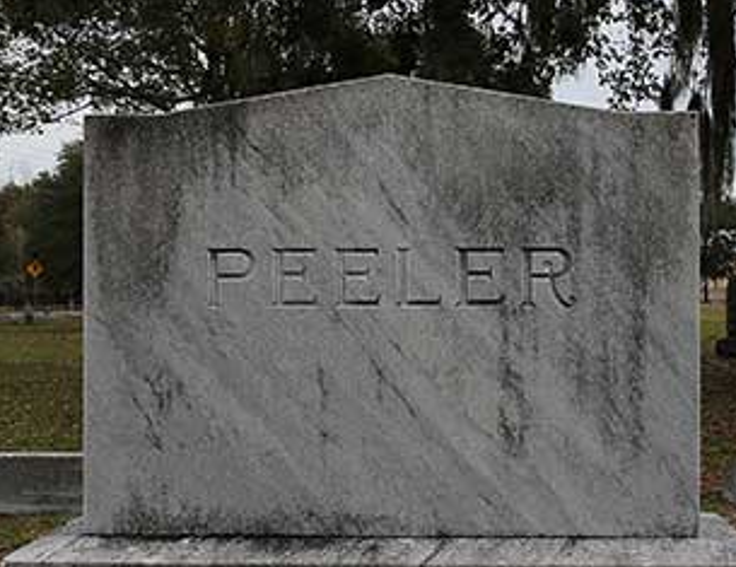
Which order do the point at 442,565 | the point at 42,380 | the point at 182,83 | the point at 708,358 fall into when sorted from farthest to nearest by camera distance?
1. the point at 182,83
2. the point at 708,358
3. the point at 42,380
4. the point at 442,565

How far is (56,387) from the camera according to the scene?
15.9m

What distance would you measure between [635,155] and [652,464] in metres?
0.92

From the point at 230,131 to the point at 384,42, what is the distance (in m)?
10.8

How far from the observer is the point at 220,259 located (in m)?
4.03

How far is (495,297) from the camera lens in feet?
13.1

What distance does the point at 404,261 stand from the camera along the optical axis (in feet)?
13.2

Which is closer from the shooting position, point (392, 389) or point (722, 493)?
point (392, 389)

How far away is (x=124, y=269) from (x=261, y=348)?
0.48 m

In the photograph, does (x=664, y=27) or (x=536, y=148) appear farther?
(x=664, y=27)

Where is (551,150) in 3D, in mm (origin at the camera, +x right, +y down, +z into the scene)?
(546, -395, 3981)

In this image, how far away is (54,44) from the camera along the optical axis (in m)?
29.5

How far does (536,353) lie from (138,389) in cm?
119

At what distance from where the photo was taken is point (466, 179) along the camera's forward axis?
3995mm

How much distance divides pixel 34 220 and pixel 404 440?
5468 cm

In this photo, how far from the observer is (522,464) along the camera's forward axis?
13.1ft

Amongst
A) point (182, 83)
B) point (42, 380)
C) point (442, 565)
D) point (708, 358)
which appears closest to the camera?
point (442, 565)

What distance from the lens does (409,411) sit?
4.01m

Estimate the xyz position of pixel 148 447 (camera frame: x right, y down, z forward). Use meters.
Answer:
(-0.66, 0.49, 4.04)

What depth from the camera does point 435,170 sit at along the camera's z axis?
3996mm

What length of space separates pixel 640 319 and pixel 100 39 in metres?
26.4

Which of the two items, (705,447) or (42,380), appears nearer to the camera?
(705,447)

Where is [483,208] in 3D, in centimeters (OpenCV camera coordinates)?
(35, -22, 399)
